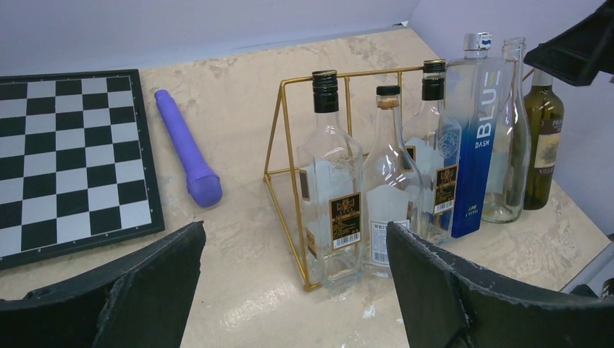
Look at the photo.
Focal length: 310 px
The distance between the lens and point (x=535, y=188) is 55.8cm.
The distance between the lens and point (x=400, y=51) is 81.3cm.
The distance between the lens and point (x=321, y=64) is 70.8cm.
